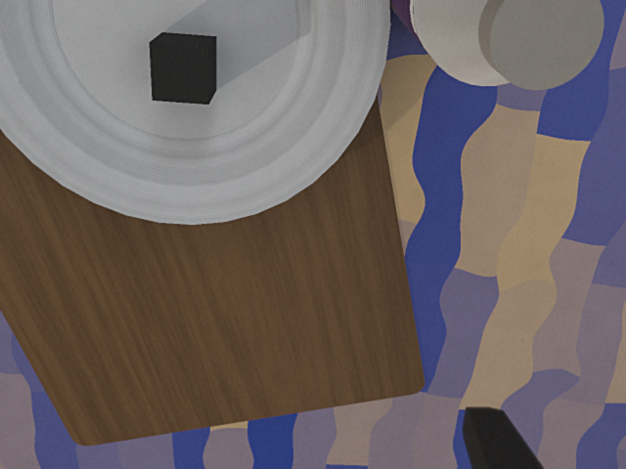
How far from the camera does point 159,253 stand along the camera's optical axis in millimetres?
376

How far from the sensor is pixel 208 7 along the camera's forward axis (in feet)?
0.999

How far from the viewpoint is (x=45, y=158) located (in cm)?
32.7

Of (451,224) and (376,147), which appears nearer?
(376,147)

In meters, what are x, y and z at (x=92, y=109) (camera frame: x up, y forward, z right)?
(0.067, 0.327, -0.119)

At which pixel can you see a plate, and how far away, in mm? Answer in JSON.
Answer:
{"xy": [184, 151], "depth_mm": 338}

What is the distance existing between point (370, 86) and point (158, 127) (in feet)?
0.388

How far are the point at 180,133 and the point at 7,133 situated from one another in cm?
8.9

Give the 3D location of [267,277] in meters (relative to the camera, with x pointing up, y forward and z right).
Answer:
(-0.028, 0.384, -0.029)

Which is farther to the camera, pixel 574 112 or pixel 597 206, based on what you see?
pixel 597 206

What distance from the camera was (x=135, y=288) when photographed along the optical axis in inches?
15.29

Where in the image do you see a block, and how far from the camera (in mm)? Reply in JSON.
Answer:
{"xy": [183, 67], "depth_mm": 291}

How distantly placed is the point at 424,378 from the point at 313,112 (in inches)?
8.27

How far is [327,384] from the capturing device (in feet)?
1.397

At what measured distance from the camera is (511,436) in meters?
0.110

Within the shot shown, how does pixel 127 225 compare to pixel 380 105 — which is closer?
pixel 380 105

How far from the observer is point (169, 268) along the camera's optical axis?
0.381m

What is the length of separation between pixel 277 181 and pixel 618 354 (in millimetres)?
266

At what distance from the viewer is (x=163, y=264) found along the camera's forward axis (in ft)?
1.246
